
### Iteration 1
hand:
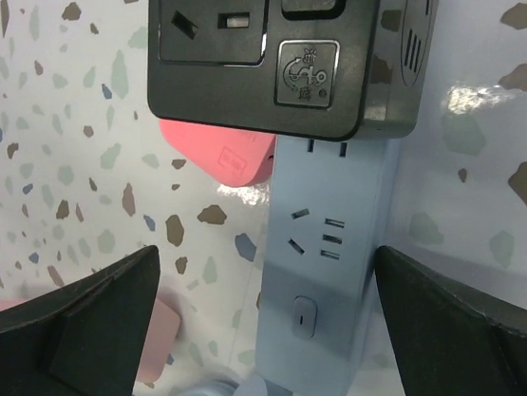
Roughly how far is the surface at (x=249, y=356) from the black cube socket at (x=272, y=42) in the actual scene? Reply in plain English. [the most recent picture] Best guess: 176 millimeters.

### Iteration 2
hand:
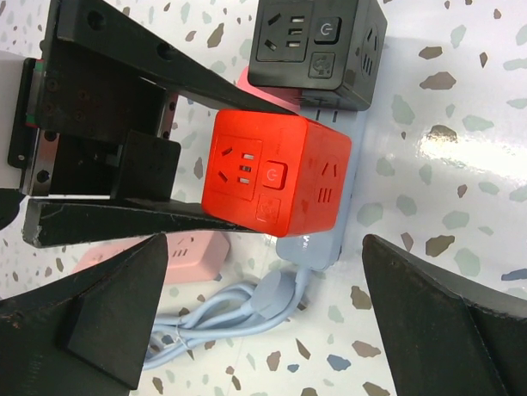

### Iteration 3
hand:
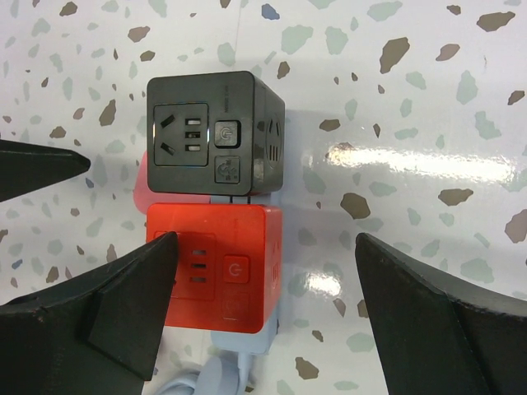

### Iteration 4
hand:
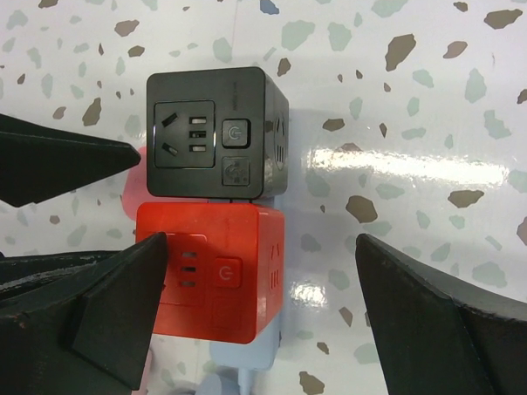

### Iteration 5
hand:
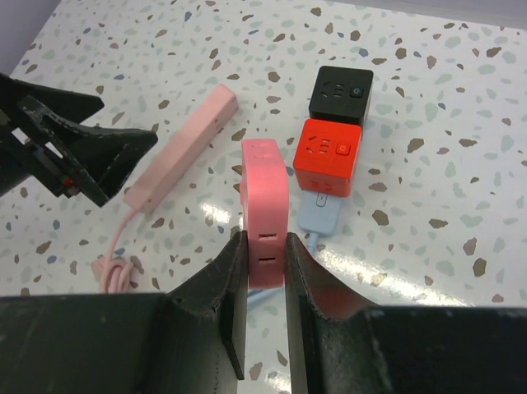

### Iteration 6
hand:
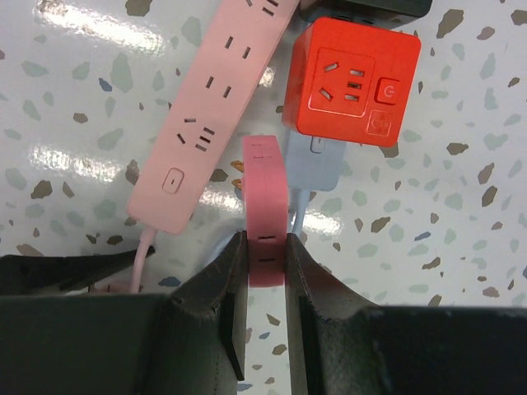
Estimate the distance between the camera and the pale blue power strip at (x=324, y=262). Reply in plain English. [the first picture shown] About 137 millimeters from the camera.
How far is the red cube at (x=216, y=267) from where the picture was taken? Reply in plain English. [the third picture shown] That's 150 millimeters.
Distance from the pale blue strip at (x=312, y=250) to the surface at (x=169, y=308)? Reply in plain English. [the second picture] 194 millimeters or so.
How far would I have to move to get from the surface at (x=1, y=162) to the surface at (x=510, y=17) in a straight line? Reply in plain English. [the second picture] Roughly 285 millimeters.
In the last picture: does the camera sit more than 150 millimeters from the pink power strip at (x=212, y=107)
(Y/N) Y
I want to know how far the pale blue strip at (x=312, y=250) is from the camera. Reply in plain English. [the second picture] Estimated at 246 millimeters.
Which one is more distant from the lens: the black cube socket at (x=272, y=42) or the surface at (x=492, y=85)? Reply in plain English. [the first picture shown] The surface at (x=492, y=85) is further.
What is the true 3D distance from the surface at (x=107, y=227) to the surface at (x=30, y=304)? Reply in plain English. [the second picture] About 98 millimeters apart.
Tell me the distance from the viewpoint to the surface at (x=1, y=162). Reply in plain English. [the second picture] It's roughly 149 millimeters from the lens.
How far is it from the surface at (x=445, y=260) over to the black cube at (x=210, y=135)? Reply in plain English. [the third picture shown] Around 168 millimeters, point to point.
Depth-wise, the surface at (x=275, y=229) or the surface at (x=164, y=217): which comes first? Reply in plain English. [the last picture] The closer one is the surface at (x=275, y=229).
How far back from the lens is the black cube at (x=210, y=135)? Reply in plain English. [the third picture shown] 156 millimeters, roughly.
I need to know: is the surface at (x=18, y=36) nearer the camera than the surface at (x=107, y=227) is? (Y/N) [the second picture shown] N
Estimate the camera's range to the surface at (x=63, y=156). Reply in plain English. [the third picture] Depth: 153 millimeters.
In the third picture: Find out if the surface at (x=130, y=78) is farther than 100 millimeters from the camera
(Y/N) Y
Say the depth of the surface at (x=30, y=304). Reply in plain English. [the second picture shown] Looks like 74 millimeters.
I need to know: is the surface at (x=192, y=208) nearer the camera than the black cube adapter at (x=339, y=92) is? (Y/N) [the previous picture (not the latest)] N
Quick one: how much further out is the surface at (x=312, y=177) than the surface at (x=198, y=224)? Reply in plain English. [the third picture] Something like 80 millimeters.
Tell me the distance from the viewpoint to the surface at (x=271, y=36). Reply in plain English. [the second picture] It's 188 millimeters away.
